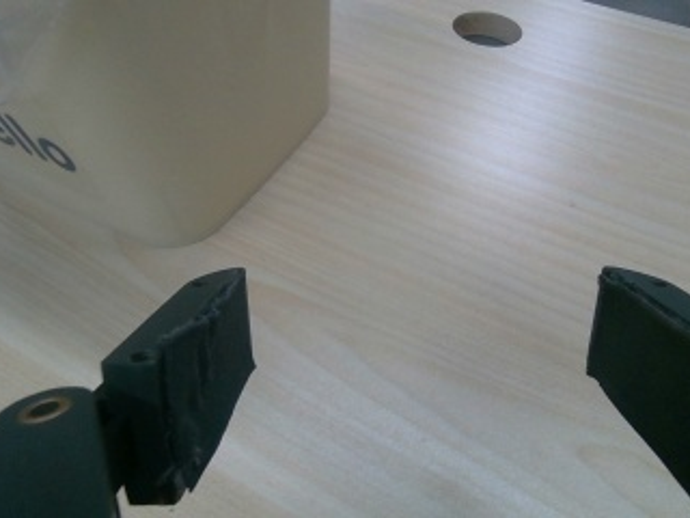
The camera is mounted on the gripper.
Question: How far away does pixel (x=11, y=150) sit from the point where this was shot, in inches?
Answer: about 7.9 inches

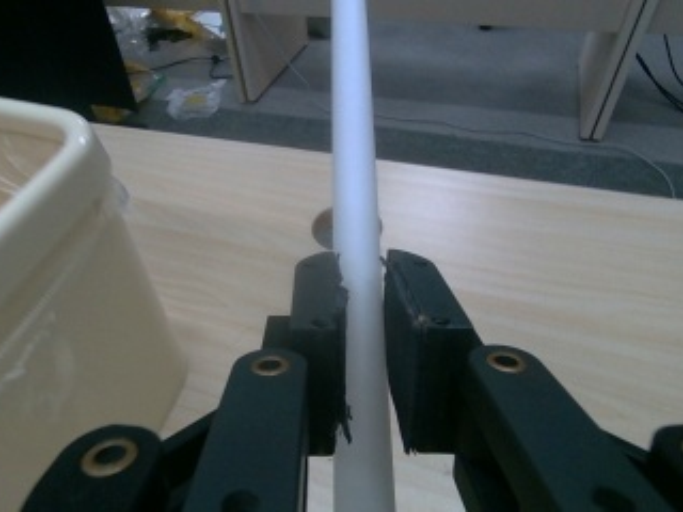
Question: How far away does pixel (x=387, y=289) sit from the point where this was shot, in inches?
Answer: about 3.7 inches

